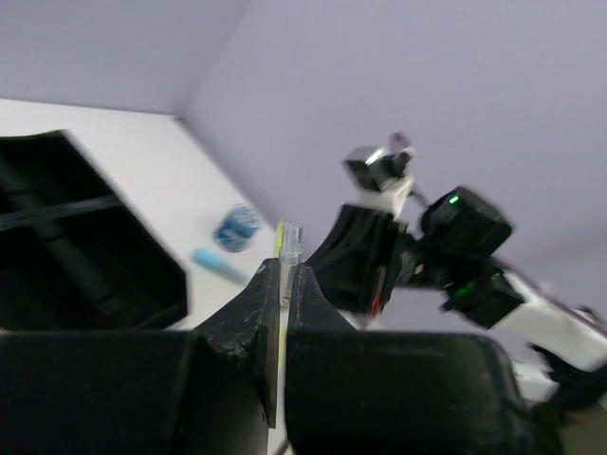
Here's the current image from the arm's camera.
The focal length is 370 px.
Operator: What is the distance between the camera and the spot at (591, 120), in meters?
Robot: I'd say 0.599 m.
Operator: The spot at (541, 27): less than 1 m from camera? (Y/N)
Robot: Y
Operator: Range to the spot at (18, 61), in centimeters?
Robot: Roughly 58.2 cm.
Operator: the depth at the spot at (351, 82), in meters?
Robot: About 0.760 m from the camera.
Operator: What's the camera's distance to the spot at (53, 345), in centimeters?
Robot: 3.3 cm or so.
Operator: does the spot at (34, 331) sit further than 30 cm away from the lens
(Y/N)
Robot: Y
